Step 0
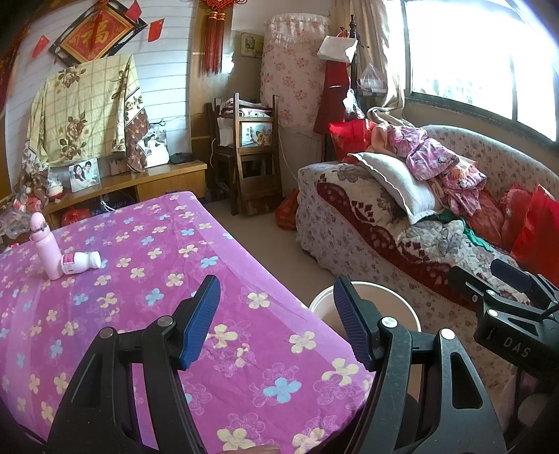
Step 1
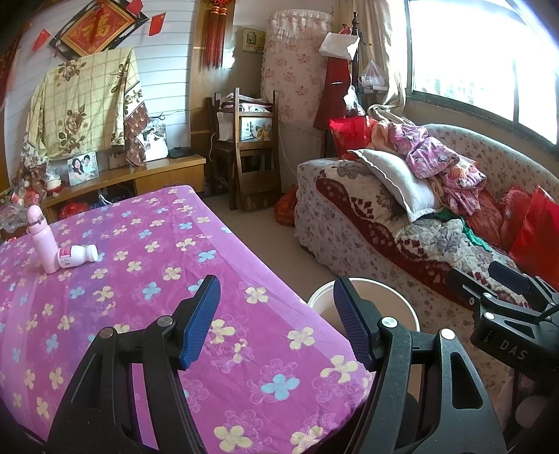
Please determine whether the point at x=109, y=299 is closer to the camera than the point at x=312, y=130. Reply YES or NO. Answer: YES.
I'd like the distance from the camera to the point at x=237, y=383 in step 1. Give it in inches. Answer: 8.2 in.
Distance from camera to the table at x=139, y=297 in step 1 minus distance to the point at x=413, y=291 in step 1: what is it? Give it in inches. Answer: -12.6 in.
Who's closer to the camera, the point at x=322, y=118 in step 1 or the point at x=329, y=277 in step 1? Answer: The point at x=329, y=277 in step 1.
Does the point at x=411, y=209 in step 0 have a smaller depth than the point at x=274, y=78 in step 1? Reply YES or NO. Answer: YES.
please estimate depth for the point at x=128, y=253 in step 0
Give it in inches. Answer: 17.2 in.
